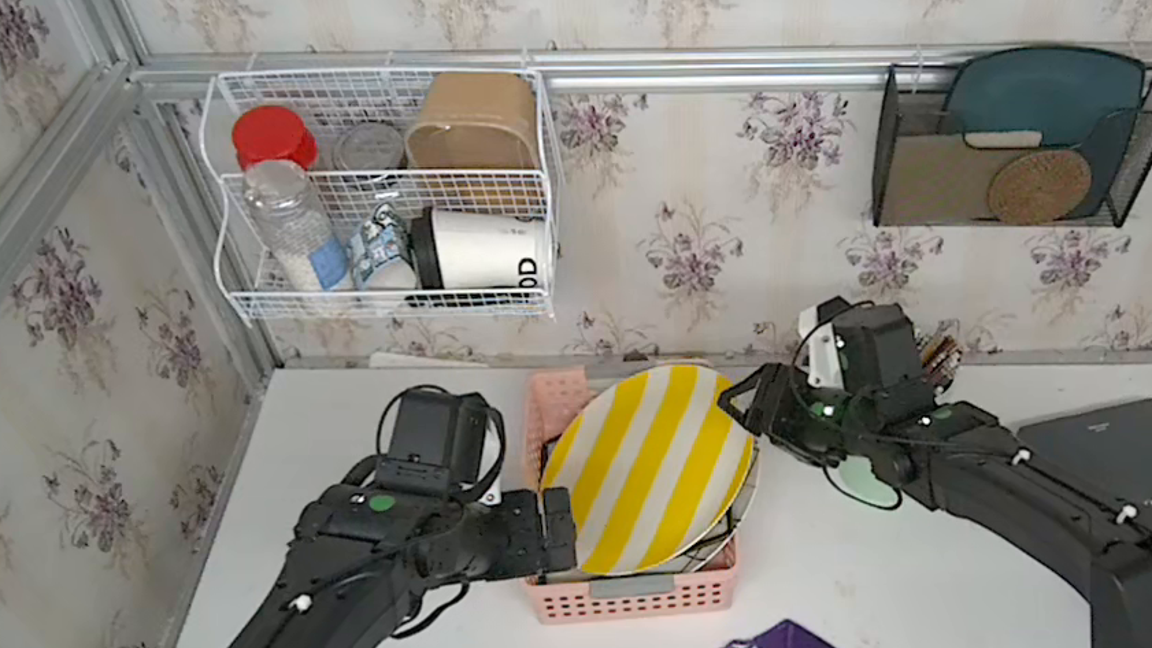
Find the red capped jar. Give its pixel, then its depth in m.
(259, 134), 0.933 m
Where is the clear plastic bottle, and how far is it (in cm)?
(285, 217), 87.6 cm
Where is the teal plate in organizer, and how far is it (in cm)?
(1007, 97), 93.9 cm
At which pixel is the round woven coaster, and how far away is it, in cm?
(1029, 187), 99.1 cm
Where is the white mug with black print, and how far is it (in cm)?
(448, 247), 95.0 cm
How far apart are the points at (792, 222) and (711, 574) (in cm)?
42.9
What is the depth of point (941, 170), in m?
0.965
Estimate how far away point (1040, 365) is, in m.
1.241
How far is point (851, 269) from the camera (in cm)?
118.5
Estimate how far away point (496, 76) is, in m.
0.936
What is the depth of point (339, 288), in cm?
96.1
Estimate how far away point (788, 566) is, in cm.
105.9
